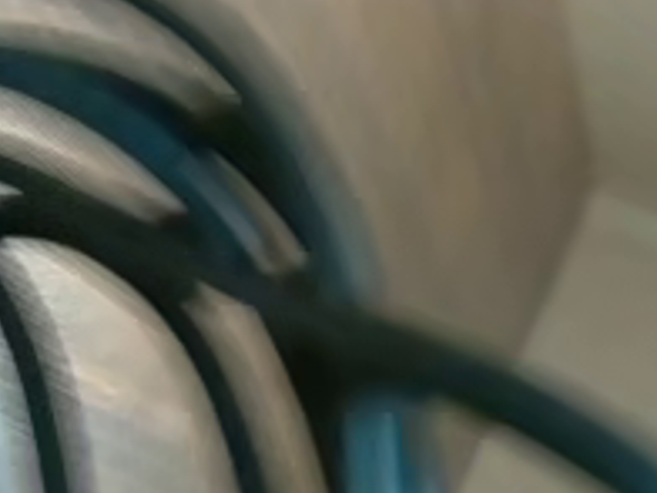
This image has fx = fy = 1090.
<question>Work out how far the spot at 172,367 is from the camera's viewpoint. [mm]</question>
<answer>approx. 480 millimeters</answer>
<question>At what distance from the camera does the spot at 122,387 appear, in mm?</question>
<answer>approx. 450 millimeters</answer>
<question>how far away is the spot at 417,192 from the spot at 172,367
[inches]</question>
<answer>approx. 9.2 inches</answer>
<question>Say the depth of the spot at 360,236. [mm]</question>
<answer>approx. 616 millimeters</answer>
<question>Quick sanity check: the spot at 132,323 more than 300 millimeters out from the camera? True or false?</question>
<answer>true</answer>
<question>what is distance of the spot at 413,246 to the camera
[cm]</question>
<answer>approx. 69.1 centimeters</answer>
